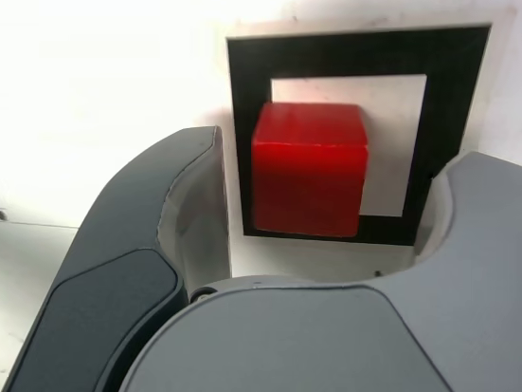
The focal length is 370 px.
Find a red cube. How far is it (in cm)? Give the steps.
Location: (310, 147)
Edge pixels: (252, 166), (365, 171)
Size in pixels = sqrt((365 - 252)^2 + (171 - 166)^2) = 113 px
Real size: about 3.8 cm
Distance = focal length * real size / size in pixels = 370 * 3.8 / 113 = 12.4 cm
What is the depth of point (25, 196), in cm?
23.1
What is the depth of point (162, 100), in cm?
17.6
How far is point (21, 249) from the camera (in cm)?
26.0
